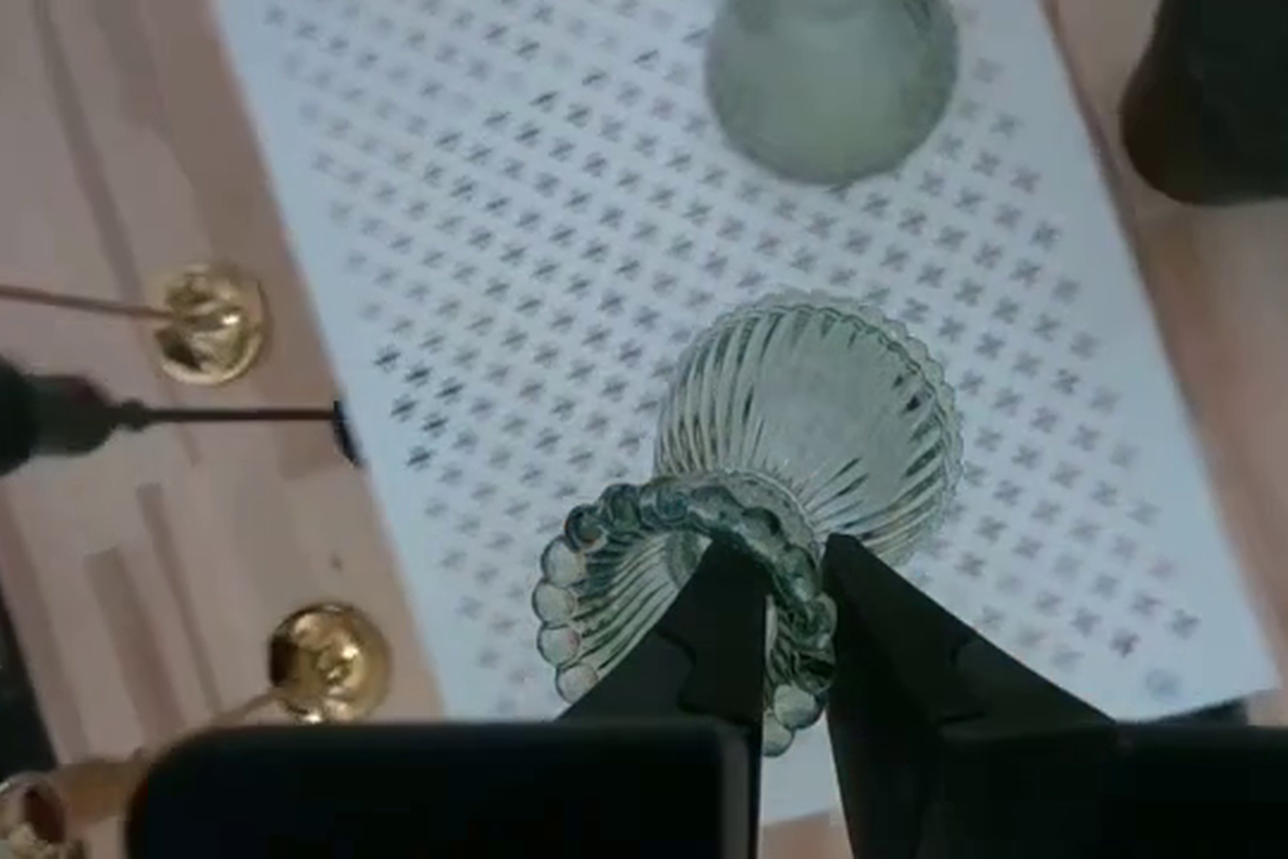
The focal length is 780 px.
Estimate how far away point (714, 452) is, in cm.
13.1
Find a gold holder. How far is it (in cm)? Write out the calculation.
Pixel: (208, 337)
Edge pixels: (209, 263), (209, 385)
Apparent size = 385 - 263 = 122 px
True size ~ 6.4 cm
Depth = focal length * true size / apparent size = 780 * 6.4 / 122 = 40.9 cm
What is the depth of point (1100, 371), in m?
0.208
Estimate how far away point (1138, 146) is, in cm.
33.4
